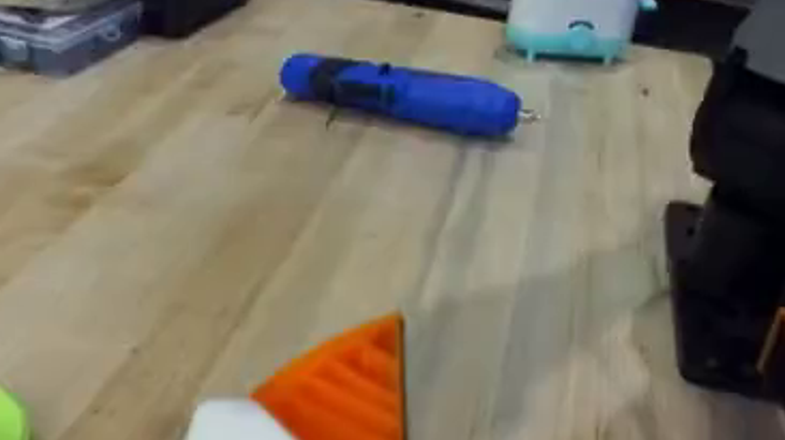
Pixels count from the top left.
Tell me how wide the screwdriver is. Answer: approx. 4.4 cm
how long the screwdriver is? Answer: approx. 21.0 cm
